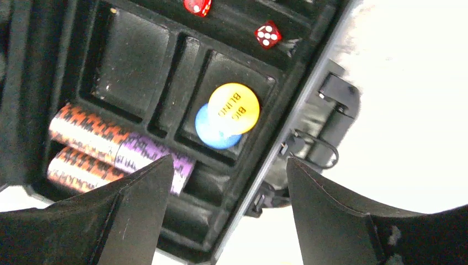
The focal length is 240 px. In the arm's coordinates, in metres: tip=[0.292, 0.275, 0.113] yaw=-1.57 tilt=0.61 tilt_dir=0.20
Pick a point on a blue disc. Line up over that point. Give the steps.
Blue disc: pixel (212, 136)
Going straight down, the gripper lands at: (244, 127)
Gap right in the picture ≈ -0.032 m
Gap up in the picture ≈ -0.011 m
Picture right, in the arm's axes = (cos(yaw), sin(yaw)) = (cos(-1.57), sin(-1.57)) = (0.001, -1.000)
Picture up, in the arm's axes = (-sin(yaw), cos(yaw)) = (1.000, 0.001)
Move = gap right × picture right + gap up × picture up = -0.032 × (0.001, -1.000) + (-0.011) × (1.000, 0.001) = (-0.011, 0.032) m
Goal = tip + move = (0.292, 0.275) + (-0.011, 0.032) = (0.281, 0.307) m
Length of the move = √((-0.011)² + 0.032²) = 0.034 m
Already lined up (within 0.02 m)? 0.034 ≥ 0.02, so no
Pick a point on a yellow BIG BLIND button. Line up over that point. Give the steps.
Yellow BIG BLIND button: pixel (233, 103)
Going straight down, the gripper lands at: (244, 127)
Gap right in the picture ≈ -0.010 m
Gap up in the picture ≈ 0.023 m
Picture right, in the arm's axes = (cos(yaw), sin(yaw)) = (cos(-1.57), sin(-1.57)) = (0.001, -1.000)
Picture up, in the arm's axes = (-sin(yaw), cos(yaw)) = (1.000, 0.001)
Move = gap right × picture right + gap up × picture up = -0.010 × (0.001, -1.000) + 0.023 × (1.000, 0.001) = (0.023, 0.010) m
Goal = tip + move = (0.292, 0.275) + (0.023, 0.010) = (0.315, 0.285) m
Length of the move = √(0.023² + 0.010²) = 0.025 m
Already lined up (within 0.02 m)? 0.025 ≥ 0.02, so no
